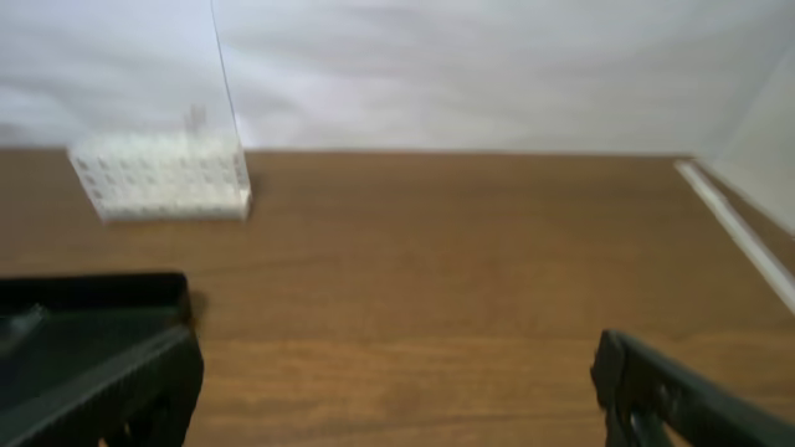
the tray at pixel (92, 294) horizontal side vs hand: left
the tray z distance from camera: 38.2 cm
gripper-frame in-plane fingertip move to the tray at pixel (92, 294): left: 29.1 cm / down: 16.3 cm
